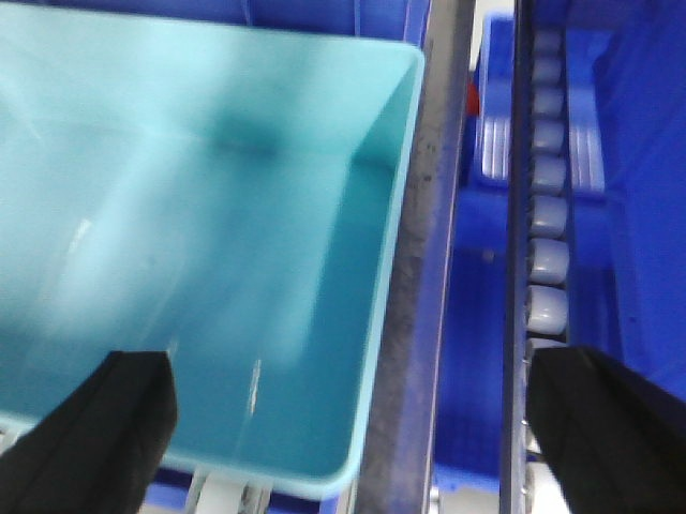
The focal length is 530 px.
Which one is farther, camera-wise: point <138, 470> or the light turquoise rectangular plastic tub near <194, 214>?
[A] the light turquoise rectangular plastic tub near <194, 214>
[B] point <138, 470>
A
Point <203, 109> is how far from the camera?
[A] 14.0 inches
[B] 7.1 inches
A
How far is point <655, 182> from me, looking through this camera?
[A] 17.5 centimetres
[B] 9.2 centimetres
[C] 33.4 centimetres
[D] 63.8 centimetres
C
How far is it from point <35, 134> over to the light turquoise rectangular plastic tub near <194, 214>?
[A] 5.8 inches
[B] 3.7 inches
A
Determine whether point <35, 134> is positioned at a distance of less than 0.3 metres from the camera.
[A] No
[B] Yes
A
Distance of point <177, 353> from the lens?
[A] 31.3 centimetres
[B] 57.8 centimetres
A
